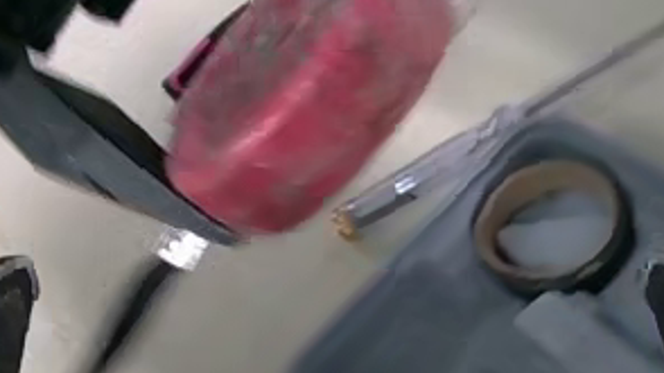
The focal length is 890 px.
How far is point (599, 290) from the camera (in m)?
0.23
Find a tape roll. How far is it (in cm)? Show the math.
Position in the image: (538, 181)
Endpoints: (473, 236), (630, 219)
Span in pixels = sqrt((630 - 473)^2 + (236 - 219)^2) = 158 px
True span ≈ 4.3 cm
Depth = focal length * true span / span in pixels = 890 * 4.3 / 158 = 24.2 cm
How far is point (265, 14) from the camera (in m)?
0.16
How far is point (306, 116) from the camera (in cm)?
13.8
